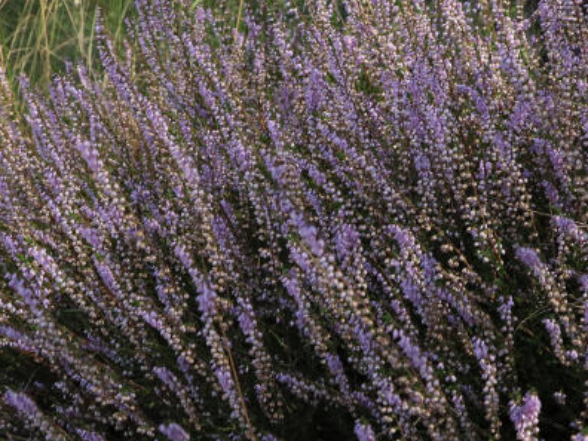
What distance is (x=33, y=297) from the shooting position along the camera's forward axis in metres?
2.00

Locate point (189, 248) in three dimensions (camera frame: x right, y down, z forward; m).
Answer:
(-0.20, 0.06, 1.97)

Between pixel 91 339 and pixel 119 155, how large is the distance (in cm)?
73

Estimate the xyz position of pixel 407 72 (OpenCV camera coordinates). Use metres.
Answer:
(0.25, -0.32, 2.24)

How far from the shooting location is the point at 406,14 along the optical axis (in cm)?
245

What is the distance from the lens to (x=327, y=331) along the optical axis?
6.02 ft

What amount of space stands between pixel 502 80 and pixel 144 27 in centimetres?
124

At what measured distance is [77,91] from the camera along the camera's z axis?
2.68 m

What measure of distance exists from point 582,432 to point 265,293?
0.72 metres

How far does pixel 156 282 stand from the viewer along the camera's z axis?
6.97 ft

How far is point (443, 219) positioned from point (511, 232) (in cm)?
13

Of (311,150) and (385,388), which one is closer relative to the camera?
(385,388)

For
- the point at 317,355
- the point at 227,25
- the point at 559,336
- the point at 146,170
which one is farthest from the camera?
the point at 227,25

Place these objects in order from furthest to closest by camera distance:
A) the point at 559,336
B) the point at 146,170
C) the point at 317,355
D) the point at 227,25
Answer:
1. the point at 227,25
2. the point at 146,170
3. the point at 317,355
4. the point at 559,336

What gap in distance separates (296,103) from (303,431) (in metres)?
0.81

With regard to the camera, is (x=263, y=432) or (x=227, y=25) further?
(x=227, y=25)

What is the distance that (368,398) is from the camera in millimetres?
1752

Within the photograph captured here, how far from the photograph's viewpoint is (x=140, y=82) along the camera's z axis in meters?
3.15

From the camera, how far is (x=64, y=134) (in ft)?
8.08

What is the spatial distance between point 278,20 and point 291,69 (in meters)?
0.27

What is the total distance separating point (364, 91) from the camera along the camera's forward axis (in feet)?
8.49

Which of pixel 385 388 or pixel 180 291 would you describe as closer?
pixel 385 388

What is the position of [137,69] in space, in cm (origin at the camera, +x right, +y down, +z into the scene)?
(-50, -48, 327)
